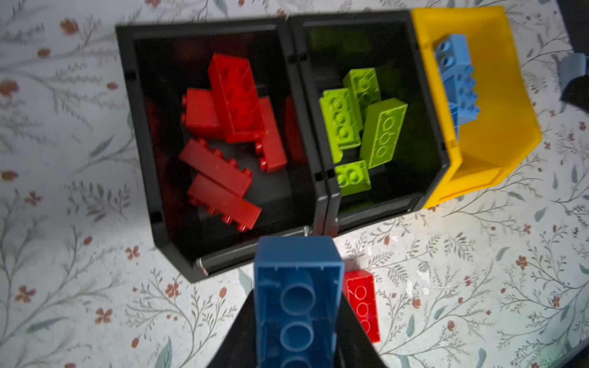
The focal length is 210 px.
If a tool must reach the green brick seen at (385, 113) from the side not facing the red lego seen at (205, 160), is that right or left, from the camera's view?

right

Which side of the red lego seen at (205, 160) is the inner side, facing the green brick seen at (385, 113), in the image, right or left?

right

Rotate the picture 90 degrees anticlockwise: which edge, bottom or top, is the yellow bin seen at (500, 138) now closer to?

top

